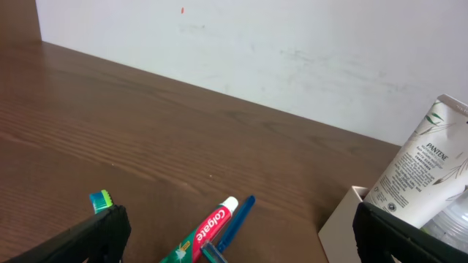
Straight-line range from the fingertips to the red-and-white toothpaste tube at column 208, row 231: 181 millimetres.
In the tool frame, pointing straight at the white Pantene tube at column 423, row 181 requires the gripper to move down.
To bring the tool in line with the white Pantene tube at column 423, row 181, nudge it right.
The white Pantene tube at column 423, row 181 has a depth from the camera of 202 millimetres.
